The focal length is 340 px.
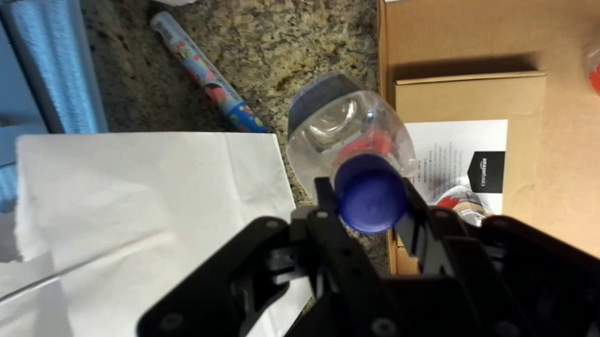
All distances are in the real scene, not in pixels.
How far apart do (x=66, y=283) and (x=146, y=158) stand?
0.305 ft

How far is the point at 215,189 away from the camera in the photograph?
321mm

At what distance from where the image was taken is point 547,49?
1.298 feet

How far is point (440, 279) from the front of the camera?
0.10 m

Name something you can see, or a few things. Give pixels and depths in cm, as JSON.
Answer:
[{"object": "flat carton", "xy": [520, 102], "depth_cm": 39.6}, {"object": "shallow cardboard tray", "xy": [468, 33], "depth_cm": 41.2}, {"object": "patterned tube", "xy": [210, 84], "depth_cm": 49.2}]

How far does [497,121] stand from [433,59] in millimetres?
108

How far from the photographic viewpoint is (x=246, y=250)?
4.17 inches

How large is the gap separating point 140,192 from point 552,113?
1.489ft

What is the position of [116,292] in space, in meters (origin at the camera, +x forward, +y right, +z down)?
(0.207, -0.112, 0.074)

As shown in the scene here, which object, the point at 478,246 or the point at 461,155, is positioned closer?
the point at 478,246

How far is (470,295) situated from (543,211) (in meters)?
0.46

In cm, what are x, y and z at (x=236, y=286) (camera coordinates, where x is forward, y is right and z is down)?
(9.2, -1.8, 3.1)

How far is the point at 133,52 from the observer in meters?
0.45

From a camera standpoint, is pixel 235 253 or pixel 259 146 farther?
pixel 259 146

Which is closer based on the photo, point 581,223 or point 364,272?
point 364,272

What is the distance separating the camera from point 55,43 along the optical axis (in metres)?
0.42

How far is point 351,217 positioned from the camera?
0.507ft

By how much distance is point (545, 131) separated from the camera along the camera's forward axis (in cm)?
41.8
